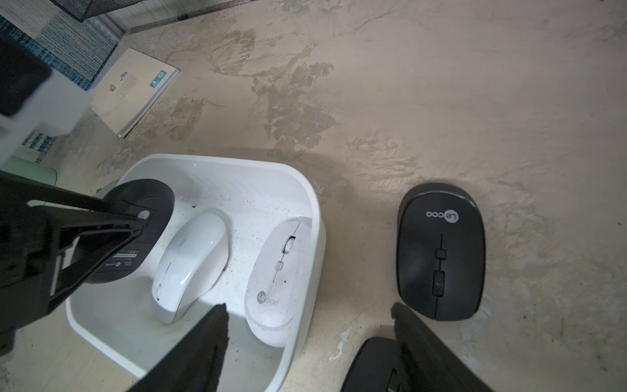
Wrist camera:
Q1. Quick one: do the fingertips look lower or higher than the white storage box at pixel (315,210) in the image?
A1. In the image, the fingertips appear lower than the white storage box at pixel (315,210).

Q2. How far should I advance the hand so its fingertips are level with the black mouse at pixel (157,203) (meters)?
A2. Close to 0.115 m.

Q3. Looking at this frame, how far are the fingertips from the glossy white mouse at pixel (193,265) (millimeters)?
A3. Estimated at 177 mm.

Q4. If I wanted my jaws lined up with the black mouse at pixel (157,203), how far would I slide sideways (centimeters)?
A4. From here, 14.3 cm left.

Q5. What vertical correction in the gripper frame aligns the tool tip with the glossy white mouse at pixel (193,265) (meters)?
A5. The gripper's vertical error to the glossy white mouse at pixel (193,265), expressed in its own frame, is 0.073 m down.

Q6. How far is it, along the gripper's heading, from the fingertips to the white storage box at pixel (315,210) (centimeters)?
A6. The white storage box at pixel (315,210) is 7.6 cm ahead.

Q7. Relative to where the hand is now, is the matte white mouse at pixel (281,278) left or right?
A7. Left, that's it.

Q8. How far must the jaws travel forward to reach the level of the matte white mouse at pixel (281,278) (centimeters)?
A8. Around 7.5 cm to go.

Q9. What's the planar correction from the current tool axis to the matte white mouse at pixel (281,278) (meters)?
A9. Aligning the claw with the matte white mouse at pixel (281,278) in the gripper's own frame takes 0.025 m left and 0.055 m down.

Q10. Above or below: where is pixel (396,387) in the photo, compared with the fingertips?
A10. Pixel (396,387) appears below the fingertips in the photo.

